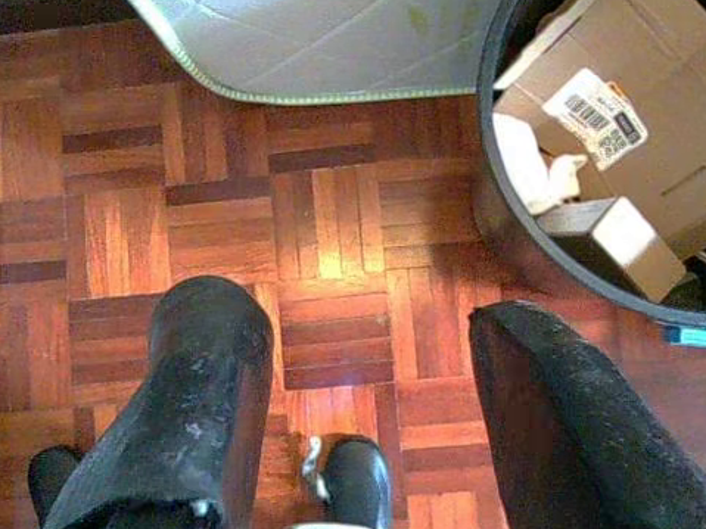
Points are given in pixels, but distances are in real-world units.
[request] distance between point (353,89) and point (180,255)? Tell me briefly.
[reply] About 0.265 m apart.
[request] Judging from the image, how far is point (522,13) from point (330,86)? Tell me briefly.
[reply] The distance is about 0.269 m.
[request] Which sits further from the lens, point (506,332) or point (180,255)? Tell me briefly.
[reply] Point (180,255) is the more distant one.
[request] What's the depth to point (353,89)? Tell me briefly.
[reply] About 0.629 m from the camera.
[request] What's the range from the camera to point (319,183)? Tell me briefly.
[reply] Approximately 0.662 m.
